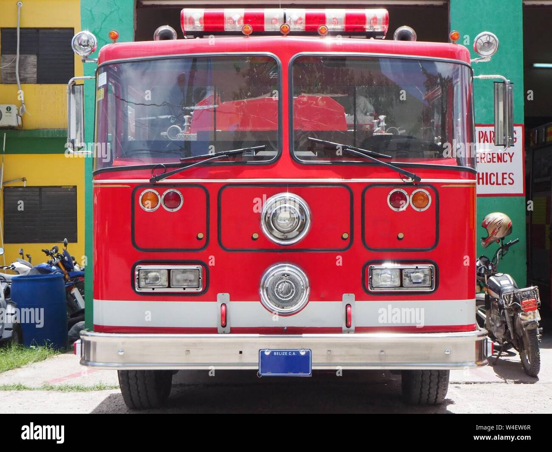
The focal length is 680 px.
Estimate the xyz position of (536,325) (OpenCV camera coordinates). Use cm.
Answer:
(257, 98, 668)

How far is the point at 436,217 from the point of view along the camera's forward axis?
4.60 meters

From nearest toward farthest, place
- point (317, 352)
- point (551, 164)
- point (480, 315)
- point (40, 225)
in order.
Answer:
point (317, 352)
point (480, 315)
point (551, 164)
point (40, 225)

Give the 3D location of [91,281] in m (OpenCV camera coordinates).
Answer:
(-2.39, 0.72, 8.79)

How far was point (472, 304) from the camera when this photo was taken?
4645 mm

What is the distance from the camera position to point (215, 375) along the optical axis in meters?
7.03

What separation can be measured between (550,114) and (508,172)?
10.5m

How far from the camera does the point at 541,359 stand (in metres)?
7.91

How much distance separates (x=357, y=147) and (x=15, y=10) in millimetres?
12844

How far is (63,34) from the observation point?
1513 centimetres

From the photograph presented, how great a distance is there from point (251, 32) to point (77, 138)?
1.50 metres

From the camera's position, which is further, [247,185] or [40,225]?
[40,225]

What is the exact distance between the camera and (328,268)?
4.55 m

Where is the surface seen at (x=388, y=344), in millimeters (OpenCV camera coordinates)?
(719, 759, 4336)

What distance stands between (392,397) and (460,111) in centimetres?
260

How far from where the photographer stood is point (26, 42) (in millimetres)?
15117

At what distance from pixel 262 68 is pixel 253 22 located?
0.51 meters

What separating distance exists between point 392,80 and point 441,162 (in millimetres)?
672

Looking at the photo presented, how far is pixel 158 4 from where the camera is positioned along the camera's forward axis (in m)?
9.16

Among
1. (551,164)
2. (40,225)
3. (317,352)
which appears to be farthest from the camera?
(40,225)

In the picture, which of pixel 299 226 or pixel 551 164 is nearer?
pixel 299 226

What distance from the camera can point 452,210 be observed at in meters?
4.62

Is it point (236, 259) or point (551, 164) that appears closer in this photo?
point (236, 259)
